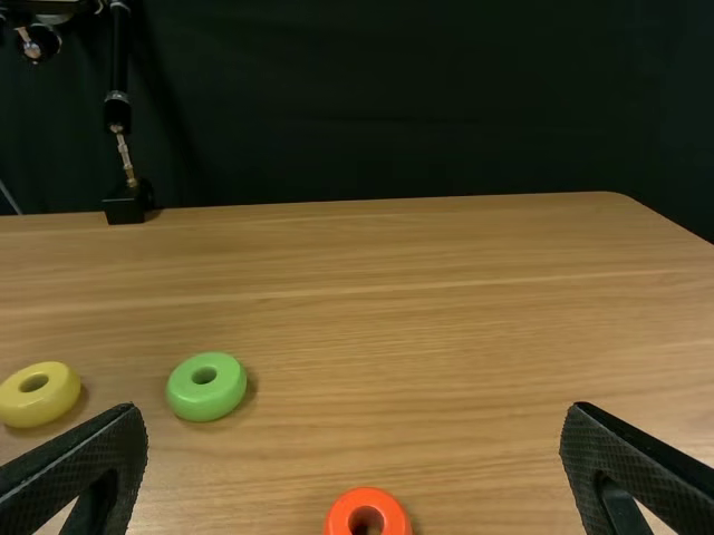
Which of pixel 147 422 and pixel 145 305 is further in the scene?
pixel 145 305

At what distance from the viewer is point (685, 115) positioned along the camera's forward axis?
0.660m

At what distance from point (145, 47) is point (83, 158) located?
198mm

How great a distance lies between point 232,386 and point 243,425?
0.087 feet

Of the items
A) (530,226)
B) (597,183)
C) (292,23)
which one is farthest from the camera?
(597,183)

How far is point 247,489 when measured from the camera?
245 millimetres

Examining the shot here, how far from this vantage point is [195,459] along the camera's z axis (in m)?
0.263

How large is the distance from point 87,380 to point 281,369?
0.477ft

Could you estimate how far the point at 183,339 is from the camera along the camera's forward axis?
1.185 ft

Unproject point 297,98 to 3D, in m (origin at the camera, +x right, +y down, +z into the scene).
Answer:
(-0.078, -0.254, 0.642)

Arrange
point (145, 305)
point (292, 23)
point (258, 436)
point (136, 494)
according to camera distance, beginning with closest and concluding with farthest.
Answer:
point (136, 494)
point (258, 436)
point (145, 305)
point (292, 23)

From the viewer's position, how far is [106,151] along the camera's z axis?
66.0cm

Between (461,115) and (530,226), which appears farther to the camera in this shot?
(461,115)

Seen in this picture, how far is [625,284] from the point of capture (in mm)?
426

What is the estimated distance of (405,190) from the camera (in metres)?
0.712

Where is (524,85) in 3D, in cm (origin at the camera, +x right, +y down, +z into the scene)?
(25.8, -27.3, 63.5)

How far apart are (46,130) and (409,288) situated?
0.601 meters

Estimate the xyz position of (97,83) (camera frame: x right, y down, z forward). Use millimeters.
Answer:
(-359, -266, 610)

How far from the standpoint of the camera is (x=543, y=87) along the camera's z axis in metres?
0.636

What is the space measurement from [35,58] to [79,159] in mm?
229

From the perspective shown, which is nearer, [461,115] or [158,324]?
[158,324]

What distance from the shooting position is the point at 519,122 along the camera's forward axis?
660 millimetres

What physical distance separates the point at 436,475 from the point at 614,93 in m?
0.647
